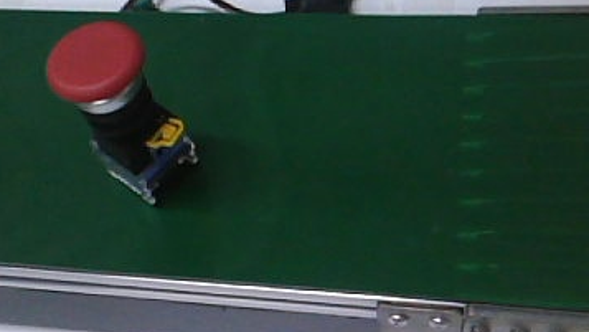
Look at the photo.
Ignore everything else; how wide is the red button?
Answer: 1.4 in
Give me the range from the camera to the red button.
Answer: 11.8 in
